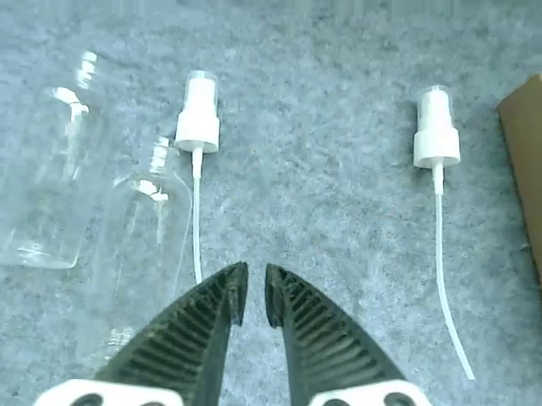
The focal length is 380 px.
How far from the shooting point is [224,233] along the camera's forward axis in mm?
210

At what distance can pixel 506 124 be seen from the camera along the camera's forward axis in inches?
8.25

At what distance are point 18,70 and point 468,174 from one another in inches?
10.52

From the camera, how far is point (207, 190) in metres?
0.213

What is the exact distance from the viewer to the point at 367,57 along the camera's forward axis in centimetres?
22.4

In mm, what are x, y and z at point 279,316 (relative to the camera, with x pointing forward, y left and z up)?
(116, 0, -34)

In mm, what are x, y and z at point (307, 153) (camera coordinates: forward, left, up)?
(215, -15, 28)

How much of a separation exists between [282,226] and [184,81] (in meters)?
0.102

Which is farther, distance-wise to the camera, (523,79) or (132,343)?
(523,79)

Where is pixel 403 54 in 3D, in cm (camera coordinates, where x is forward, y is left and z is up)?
(22.4, -7.1, 8.7)

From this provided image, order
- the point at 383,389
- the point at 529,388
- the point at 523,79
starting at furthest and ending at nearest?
the point at 523,79, the point at 529,388, the point at 383,389

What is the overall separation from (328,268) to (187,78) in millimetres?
135

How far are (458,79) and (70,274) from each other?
9.56 inches

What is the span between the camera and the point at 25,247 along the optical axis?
210 millimetres

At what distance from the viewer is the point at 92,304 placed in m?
0.206

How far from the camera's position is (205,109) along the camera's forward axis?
203 mm

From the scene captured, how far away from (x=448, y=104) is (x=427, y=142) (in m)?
0.026

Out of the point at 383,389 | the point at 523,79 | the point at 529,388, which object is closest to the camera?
the point at 383,389

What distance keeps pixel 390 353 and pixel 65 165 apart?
0.674ft

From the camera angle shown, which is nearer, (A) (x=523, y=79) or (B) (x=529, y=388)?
(B) (x=529, y=388)

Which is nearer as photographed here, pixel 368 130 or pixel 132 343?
pixel 132 343

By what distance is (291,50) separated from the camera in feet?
0.738

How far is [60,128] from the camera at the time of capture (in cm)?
21.9
